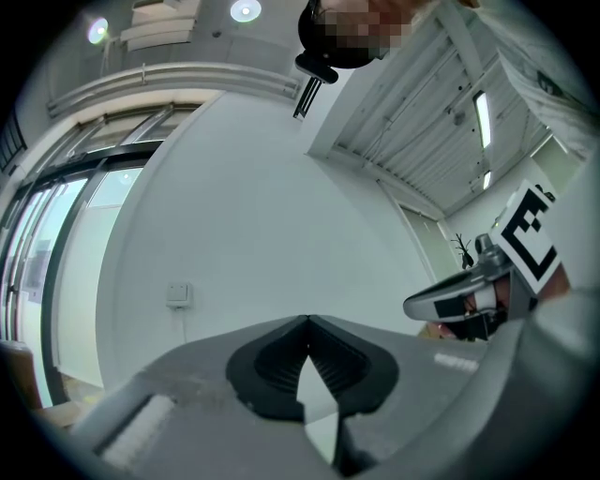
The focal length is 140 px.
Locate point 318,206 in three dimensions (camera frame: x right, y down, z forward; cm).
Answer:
(8.9, -23.2, 88.9)

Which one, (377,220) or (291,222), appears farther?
(377,220)

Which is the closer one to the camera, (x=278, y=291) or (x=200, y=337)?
(x=200, y=337)

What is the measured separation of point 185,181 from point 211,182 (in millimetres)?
143

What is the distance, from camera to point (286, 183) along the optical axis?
87.5 cm

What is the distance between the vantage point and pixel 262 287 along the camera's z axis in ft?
1.704

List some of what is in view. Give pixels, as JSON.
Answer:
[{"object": "small switch plate", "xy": [175, 294]}]

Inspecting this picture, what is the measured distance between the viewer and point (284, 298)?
0.531m

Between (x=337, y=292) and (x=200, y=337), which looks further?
(x=337, y=292)

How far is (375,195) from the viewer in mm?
1438

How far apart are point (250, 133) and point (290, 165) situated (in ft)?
1.795

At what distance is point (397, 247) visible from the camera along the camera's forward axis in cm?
110.9

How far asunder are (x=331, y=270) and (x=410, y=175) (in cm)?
253.4

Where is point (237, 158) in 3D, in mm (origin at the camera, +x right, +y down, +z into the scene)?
(-444, -558, 808)

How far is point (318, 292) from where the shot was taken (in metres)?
0.602

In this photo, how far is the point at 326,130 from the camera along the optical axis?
1.022m

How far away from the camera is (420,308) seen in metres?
0.119

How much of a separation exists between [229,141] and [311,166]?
701 mm
